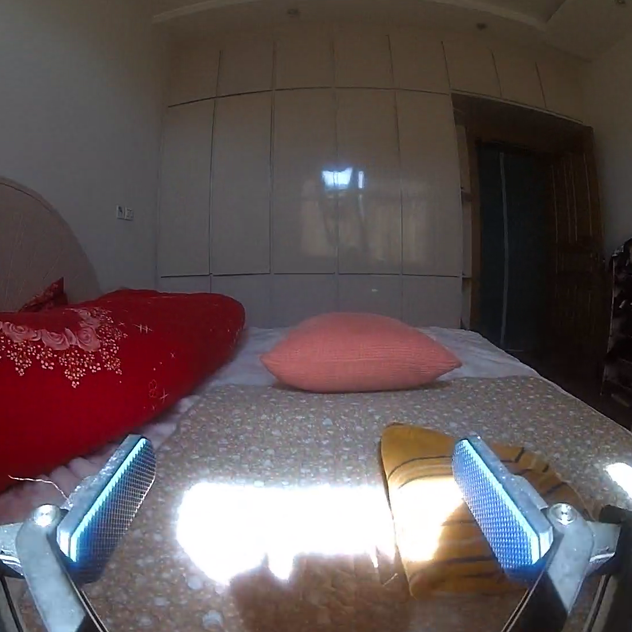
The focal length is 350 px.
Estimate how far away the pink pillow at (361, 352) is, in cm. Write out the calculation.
Real size ~ 38.3 cm
Opposite edges: (269, 352), (450, 352)
Apparent size = 450 - 269 = 181 px
Distance from the camera = focal length * real size / apparent size = 350 * 38.3 / 181 = 74.1 cm
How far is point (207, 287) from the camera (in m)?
2.39
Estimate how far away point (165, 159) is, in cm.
221.4
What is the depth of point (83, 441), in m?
0.44
